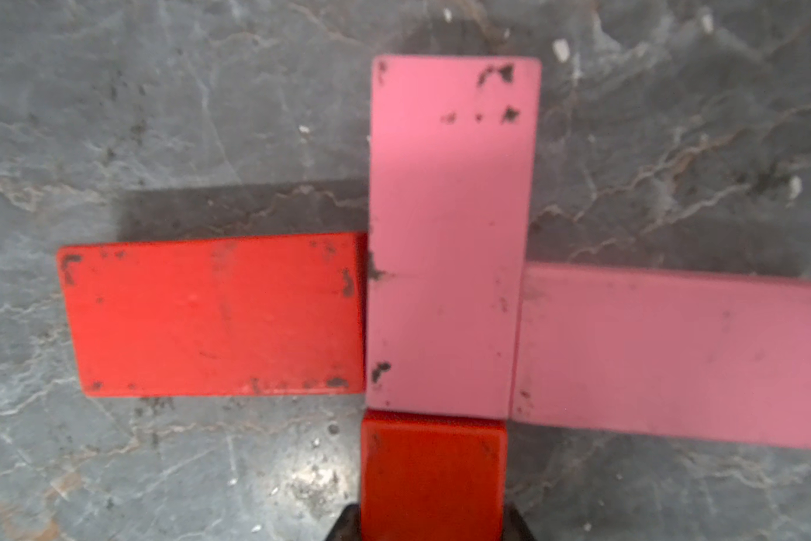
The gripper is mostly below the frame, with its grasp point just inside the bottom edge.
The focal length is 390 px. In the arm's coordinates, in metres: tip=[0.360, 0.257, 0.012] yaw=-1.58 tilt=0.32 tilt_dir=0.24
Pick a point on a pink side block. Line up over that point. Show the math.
Pink side block: pixel (684, 354)
Where the gripper would land: (437, 523)
Offset right in the image ≈ 0.048 m
Offset up in the image ≈ 0.043 m
Image right, in the arm's axes = (cos(yaw), sin(yaw)) = (cos(-1.58), sin(-1.58)) = (-0.009, -1.000)
Image up, in the arm's axes = (-sin(yaw), cos(yaw)) = (1.000, -0.009)
Move = offset right × image right + offset up × image up = 0.048 × (-0.009, -1.000) + 0.043 × (1.000, -0.009) = (0.043, -0.048) m
Target = tip + move = (0.360, 0.257) + (0.043, -0.048) = (0.403, 0.209) m
Distance to move = √(0.043² + (-0.048)²) = 0.064 m
Already lined up (within 0.02 m)? 0.064 ≥ 0.02, so no
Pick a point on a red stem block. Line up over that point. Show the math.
Red stem block: pixel (432, 495)
Where the gripper would land: (437, 523)
Offset right in the image ≈ 0.001 m
Offset up in the image ≈ 0.017 m
Image right, in the arm's axes = (cos(yaw), sin(yaw)) = (cos(-1.58), sin(-1.58)) = (-0.009, -1.000)
Image up, in the arm's axes = (-sin(yaw), cos(yaw)) = (1.000, -0.009)
Move = offset right × image right + offset up × image up = 0.001 × (-0.009, -1.000) + 0.017 × (1.000, -0.009) = (0.017, -0.001) m
Target = tip + move = (0.360, 0.257) + (0.017, -0.001) = (0.377, 0.256) m
Distance to move = √(0.017² + (-0.001)²) = 0.017 m
Already lined up (within 0.02 m)? 0.017 < 0.02, so yes
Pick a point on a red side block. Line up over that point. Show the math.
Red side block: pixel (216, 314)
Where the gripper would land: (437, 523)
Offset right in the image ≈ -0.043 m
Offset up in the image ≈ 0.050 m
Image right, in the arm's axes = (cos(yaw), sin(yaw)) = (cos(-1.58), sin(-1.58)) = (-0.009, -1.000)
Image up, in the arm's axes = (-sin(yaw), cos(yaw)) = (1.000, -0.009)
Move = offset right × image right + offset up × image up = -0.043 × (-0.009, -1.000) + 0.050 × (1.000, -0.009) = (0.050, 0.043) m
Target = tip + move = (0.360, 0.257) + (0.050, 0.043) = (0.410, 0.300) m
Distance to move = √(0.050² + 0.043²) = 0.066 m
Already lined up (within 0.02 m)? 0.066 ≥ 0.02, so no
